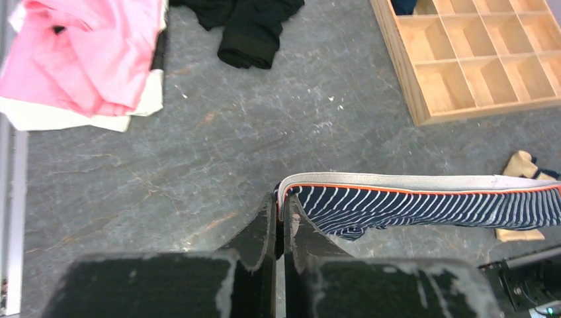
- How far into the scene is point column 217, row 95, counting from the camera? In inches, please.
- 20 inches
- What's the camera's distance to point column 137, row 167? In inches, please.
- 17 inches
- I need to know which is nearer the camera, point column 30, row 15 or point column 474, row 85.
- point column 30, row 15
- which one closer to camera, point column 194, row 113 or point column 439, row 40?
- point column 194, row 113
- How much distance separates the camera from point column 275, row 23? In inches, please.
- 21 inches
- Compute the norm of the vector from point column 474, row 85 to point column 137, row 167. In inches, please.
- 28 inches
